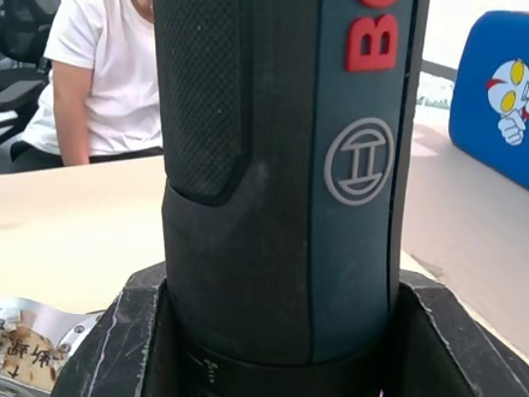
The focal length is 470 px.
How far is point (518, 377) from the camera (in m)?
0.060
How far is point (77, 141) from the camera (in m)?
1.139
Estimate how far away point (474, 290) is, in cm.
39.5
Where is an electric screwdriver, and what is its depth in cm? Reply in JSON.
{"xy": [291, 35], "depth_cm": 5.4}
